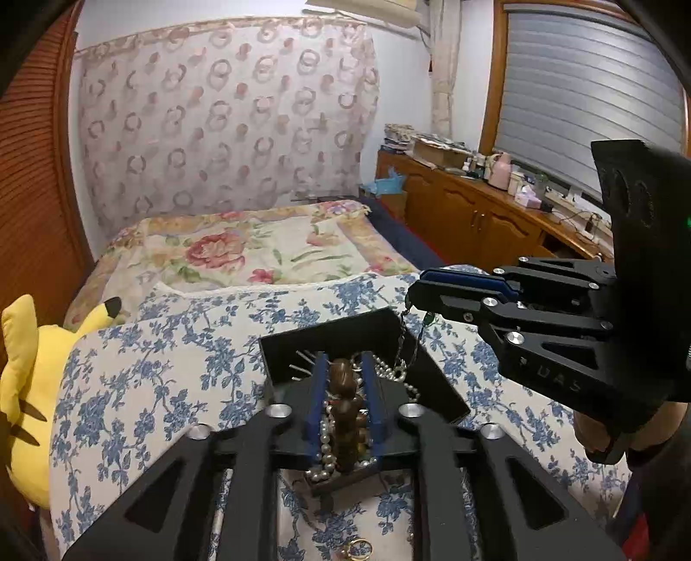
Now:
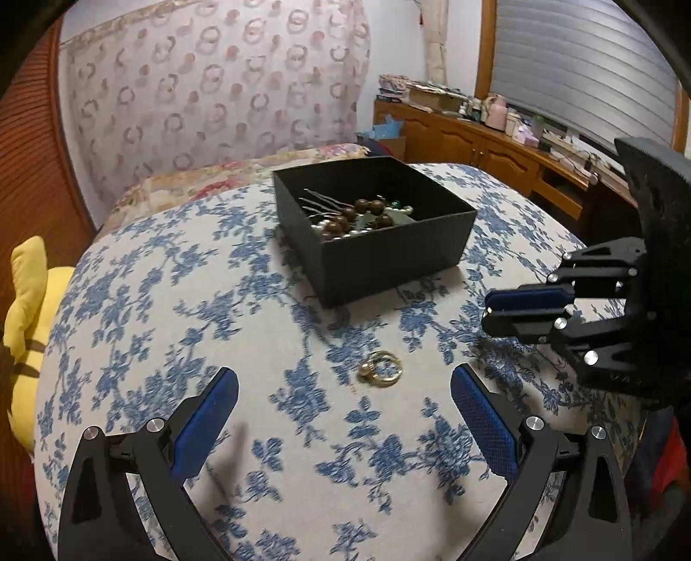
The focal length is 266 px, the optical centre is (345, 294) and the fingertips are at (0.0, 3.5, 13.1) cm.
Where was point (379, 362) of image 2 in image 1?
[356, 543]
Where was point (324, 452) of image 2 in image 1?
out of view
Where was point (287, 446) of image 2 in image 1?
out of view
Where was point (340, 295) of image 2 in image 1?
[326, 491]
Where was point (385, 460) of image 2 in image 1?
out of view
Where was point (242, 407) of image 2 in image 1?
out of view
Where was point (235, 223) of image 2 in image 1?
[222, 367]
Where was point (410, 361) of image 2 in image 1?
[381, 543]
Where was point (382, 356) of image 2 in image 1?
[358, 539]
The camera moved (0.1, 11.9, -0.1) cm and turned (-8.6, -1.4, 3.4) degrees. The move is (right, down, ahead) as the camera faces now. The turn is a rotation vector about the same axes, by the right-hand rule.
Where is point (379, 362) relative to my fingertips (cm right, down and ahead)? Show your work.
Match in image 1: (356, 543)
Lens distortion: too large to triangulate
Depth by eye ≈ 15.6 cm
Right of the camera ≈ 2.1 cm
Down from the camera ≈ 4.1 cm
From the fingertips = (right, down, depth) - fingertips = (2.1, 4.1, 15.6) - (0.0, 3.5, 13.1) = (2.1, 0.6, 2.5) cm
Between the fingers? no
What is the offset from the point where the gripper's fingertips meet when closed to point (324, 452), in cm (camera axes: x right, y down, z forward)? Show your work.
Match in image 1: out of view, so can't triangulate
Depth by eye ≈ 11.7 cm
Right of the camera ≈ -1.1 cm
Down from the camera ≈ 8.0 cm
From the fingertips = (right, down, depth) - fingertips = (-1.1, 8.0, 11.7) - (0.0, 3.5, 13.1) = (-1.1, 4.5, -1.4) cm
Between the fingers? no
